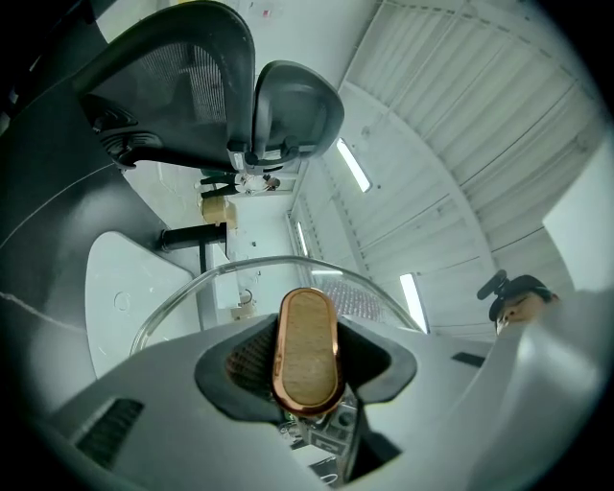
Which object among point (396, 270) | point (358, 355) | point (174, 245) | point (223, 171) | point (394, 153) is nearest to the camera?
point (358, 355)

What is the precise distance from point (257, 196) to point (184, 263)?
15.442 feet

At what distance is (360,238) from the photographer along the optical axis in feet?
8.929

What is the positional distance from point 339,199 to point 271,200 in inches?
106.37

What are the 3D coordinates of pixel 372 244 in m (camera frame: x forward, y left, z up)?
(2.440, -1.152, -0.016)

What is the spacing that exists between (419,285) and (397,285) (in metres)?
0.382

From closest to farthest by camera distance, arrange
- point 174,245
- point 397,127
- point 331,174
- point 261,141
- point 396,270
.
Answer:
point 261,141 → point 174,245 → point 397,127 → point 396,270 → point 331,174

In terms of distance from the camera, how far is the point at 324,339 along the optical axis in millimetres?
86

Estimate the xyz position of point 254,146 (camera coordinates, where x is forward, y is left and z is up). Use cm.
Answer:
(24.3, 10.3, 19.0)

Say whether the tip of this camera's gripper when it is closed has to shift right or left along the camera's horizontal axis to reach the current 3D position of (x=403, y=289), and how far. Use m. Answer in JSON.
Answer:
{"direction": "right", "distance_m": 1.191}

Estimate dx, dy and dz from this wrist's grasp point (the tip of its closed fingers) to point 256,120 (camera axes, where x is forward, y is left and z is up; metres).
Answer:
(0.071, 0.088, 0.247)

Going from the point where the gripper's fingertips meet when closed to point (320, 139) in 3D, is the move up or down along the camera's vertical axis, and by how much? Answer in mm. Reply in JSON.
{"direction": "up", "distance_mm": 297}

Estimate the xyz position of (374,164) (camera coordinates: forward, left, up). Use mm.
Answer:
(2089, -1099, 1296)

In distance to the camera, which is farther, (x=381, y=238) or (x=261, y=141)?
(x=381, y=238)

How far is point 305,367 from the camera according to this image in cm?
7.1

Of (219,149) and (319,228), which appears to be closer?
(219,149)

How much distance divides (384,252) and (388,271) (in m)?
0.321

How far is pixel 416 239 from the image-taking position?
5.426 ft

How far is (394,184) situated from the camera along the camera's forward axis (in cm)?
183.1

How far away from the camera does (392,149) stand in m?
1.708

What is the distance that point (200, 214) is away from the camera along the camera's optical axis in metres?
2.397

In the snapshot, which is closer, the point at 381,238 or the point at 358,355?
the point at 358,355

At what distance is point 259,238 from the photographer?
16.201ft

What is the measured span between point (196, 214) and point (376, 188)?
3.144m

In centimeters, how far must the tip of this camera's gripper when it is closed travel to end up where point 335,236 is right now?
347.1

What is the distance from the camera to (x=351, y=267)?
10.099ft

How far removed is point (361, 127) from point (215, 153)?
9.290 feet
